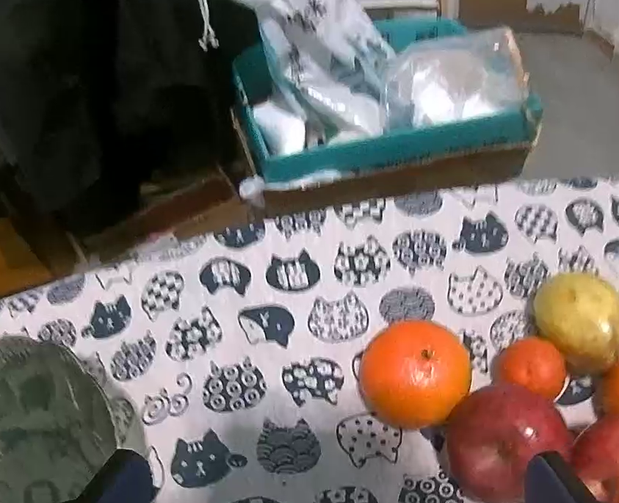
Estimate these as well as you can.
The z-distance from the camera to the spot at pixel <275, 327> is three hundred four millimetres.
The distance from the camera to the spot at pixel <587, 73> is one thousand two hundred sixty-two millimetres.
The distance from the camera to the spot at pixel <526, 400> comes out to two hundred five millimetres.
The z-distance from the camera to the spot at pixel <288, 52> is four hundred eighty-two millimetres.
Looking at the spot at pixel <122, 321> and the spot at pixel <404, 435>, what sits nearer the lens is the spot at pixel <404, 435>.
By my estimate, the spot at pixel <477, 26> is one thousand four hundred eighty-seven millimetres from the camera.
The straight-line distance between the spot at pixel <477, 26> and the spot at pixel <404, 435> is one thousand six hundred seventy-seven millimetres.
